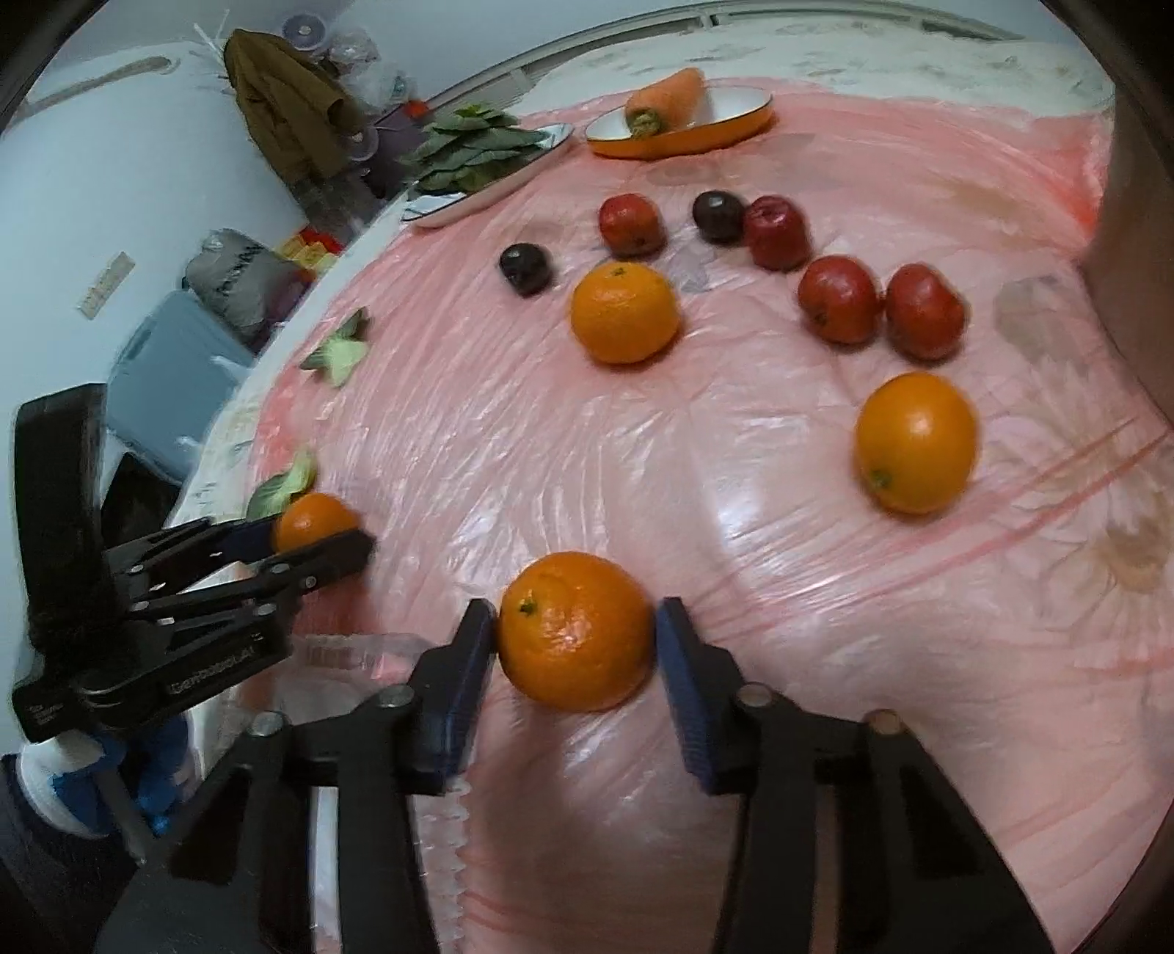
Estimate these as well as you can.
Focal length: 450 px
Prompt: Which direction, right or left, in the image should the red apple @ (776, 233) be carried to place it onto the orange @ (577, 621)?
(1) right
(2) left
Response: (2)

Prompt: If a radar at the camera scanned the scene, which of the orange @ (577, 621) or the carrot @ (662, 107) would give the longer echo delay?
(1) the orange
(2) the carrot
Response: (2)

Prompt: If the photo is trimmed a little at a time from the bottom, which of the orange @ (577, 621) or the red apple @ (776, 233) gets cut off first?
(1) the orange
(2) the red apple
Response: (1)

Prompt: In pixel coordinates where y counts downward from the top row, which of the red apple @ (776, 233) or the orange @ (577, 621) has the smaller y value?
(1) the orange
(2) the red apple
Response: (2)

